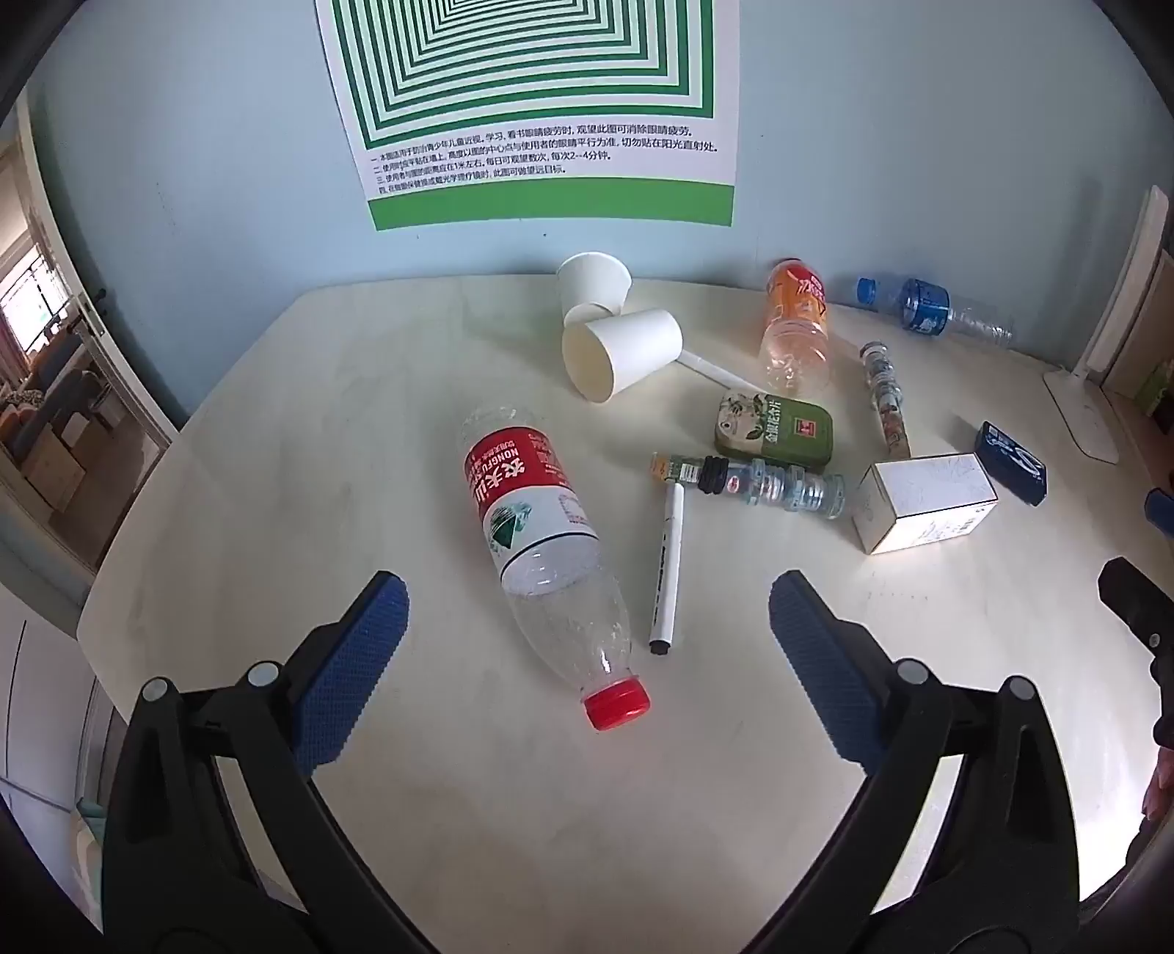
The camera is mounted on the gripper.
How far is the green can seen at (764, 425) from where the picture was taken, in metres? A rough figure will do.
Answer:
0.33 m
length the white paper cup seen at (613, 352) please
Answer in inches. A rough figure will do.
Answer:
4 in
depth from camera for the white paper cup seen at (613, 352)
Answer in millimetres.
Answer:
333 mm
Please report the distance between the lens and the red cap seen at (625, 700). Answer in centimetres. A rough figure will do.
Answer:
20 cm
